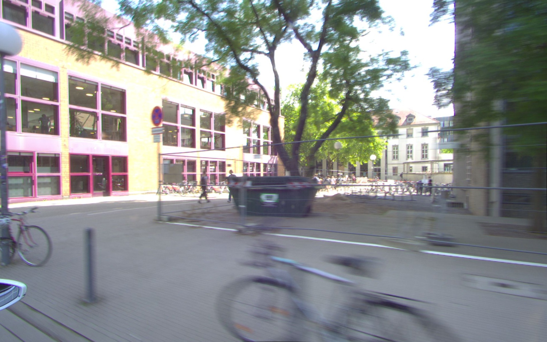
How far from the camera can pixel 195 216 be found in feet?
29.6

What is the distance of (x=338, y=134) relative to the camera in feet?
69.0

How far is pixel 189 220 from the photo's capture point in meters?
8.41

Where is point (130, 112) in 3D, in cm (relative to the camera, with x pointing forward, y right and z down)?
(2039, -1045, -446)

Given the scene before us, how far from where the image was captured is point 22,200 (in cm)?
1517

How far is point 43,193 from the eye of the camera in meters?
16.2

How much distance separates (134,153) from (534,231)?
21817 mm

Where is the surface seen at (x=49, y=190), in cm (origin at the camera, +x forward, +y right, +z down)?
(1641, -1318, 80)

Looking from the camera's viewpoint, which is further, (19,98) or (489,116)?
(19,98)

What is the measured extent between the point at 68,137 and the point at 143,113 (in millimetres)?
5493

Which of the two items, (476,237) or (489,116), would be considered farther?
(476,237)

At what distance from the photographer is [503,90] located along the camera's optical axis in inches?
200

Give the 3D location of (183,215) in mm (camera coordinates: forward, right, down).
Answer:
(9032, -2906, 1211)

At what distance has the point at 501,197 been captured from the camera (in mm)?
10311

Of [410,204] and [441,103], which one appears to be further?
[410,204]

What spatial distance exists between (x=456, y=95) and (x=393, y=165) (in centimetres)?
6409

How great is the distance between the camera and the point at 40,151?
15863 millimetres

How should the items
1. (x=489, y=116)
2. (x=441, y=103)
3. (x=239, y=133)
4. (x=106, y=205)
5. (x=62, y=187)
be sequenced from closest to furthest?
(x=489, y=116) < (x=441, y=103) < (x=106, y=205) < (x=62, y=187) < (x=239, y=133)

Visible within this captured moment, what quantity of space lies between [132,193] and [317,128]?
14.1 metres

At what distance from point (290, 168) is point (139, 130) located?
13.9m

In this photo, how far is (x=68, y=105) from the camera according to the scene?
17019mm

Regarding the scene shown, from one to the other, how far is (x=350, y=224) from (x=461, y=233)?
2.40m

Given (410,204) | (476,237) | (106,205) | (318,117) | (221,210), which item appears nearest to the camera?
(476,237)
